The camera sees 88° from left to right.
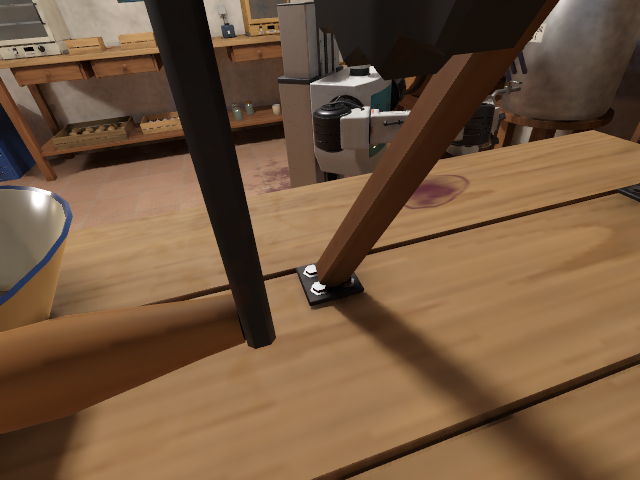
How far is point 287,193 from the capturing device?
1.481 ft

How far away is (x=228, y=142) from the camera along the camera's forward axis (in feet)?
0.220

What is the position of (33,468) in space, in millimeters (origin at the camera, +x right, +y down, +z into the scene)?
(-166, 133, 193)

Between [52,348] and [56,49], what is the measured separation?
3273 millimetres

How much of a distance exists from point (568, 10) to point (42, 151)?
11.210 ft

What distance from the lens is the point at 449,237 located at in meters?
0.349

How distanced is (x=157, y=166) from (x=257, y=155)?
855mm

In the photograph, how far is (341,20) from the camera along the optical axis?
78mm

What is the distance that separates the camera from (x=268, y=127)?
3553 mm

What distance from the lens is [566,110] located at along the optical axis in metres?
1.308

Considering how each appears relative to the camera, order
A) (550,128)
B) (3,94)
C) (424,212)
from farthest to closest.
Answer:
(3,94)
(550,128)
(424,212)

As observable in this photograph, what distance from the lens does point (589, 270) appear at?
29.7 cm

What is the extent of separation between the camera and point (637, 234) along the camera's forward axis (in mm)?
334

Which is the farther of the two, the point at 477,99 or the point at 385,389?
the point at 385,389

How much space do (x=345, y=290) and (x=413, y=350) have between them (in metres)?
0.075

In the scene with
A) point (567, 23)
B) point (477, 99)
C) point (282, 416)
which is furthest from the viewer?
point (567, 23)

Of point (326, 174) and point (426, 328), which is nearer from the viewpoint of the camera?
point (426, 328)

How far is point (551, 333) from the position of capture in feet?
0.806

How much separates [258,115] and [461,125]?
10.541 feet

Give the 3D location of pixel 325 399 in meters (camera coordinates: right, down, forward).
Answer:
(0.004, 0.104, 0.216)

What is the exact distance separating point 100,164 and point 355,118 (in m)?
2.971

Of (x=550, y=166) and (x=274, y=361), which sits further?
(x=550, y=166)

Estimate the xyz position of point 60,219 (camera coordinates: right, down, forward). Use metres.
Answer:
(-0.216, -0.017, 0.277)
